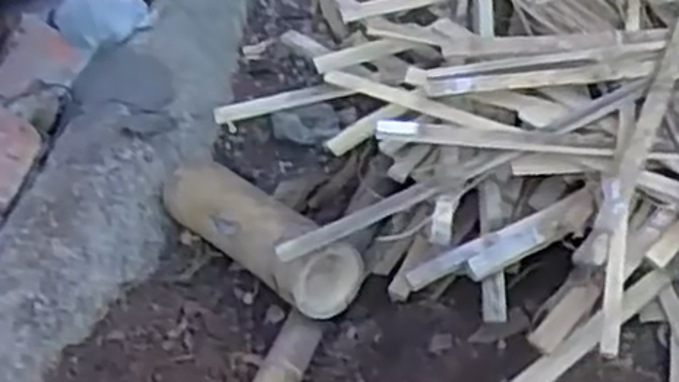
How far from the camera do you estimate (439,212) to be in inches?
34.51

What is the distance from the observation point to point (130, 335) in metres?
0.992

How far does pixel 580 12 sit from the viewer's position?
0.974 meters

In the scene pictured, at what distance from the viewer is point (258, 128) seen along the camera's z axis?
1267 millimetres

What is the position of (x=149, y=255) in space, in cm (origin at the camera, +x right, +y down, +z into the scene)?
(-21.4, 7.3, 109.6)

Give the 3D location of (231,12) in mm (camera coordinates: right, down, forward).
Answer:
(-158, -262, 1408)

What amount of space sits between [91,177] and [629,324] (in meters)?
0.599

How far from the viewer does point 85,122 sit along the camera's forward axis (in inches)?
46.41

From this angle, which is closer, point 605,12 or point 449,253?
point 449,253

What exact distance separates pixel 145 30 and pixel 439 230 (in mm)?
643

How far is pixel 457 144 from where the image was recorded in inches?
34.68

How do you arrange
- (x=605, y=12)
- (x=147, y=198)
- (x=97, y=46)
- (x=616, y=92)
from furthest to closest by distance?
(x=97, y=46), (x=147, y=198), (x=605, y=12), (x=616, y=92)

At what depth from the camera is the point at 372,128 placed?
1005 millimetres

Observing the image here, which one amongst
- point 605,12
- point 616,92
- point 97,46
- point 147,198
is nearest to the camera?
point 616,92

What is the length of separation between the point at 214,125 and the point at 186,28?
0.777 ft

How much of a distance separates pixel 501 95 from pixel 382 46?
0.720 feet

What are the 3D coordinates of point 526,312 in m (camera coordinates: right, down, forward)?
(0.188, 0.122, 0.959)

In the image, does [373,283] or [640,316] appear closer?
[640,316]

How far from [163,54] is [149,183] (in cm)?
24.8

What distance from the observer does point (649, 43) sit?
90.3 cm

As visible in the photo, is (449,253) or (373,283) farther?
(373,283)

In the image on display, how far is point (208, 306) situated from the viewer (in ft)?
3.407

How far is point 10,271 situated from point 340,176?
1.257 feet
